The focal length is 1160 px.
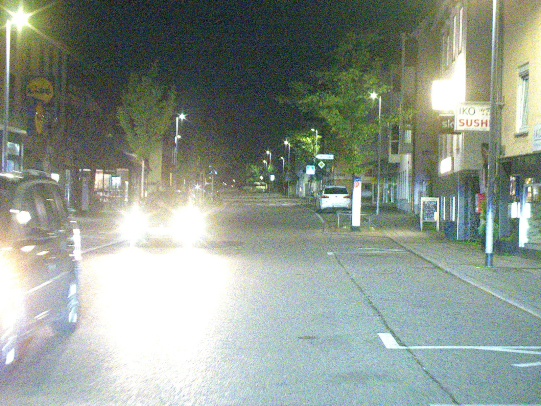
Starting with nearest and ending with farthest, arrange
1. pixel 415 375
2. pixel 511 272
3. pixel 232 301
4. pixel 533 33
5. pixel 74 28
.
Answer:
pixel 415 375 → pixel 232 301 → pixel 511 272 → pixel 533 33 → pixel 74 28

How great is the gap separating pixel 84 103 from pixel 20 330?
5665cm

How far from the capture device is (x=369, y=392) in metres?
8.82

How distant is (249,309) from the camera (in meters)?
14.8

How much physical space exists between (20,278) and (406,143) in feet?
197

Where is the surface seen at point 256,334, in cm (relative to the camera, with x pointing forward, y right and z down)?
(1228, -15, 139)

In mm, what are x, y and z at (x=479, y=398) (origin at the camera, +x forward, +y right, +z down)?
(8620, 1554, 1445)

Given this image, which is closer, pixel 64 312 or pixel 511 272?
pixel 64 312

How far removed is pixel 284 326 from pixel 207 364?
2.95 m

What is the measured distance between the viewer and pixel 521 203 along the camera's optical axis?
88.8ft

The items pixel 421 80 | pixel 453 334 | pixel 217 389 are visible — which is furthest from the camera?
pixel 421 80

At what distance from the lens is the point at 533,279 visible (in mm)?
19266

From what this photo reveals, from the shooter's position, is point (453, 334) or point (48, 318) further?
point (453, 334)

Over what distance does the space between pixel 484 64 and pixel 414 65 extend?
2183 cm

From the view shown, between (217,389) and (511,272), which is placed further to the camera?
(511,272)

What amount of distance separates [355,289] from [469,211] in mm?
16191

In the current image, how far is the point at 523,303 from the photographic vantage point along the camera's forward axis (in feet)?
50.1

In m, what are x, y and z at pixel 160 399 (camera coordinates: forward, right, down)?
(8.51, -0.80, 1.43)

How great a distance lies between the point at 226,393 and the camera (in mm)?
8716

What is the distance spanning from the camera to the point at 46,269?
9.96 m

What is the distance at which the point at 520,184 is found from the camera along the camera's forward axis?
26989mm

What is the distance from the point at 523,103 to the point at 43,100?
73.4 ft

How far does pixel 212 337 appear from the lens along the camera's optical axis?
11922 millimetres
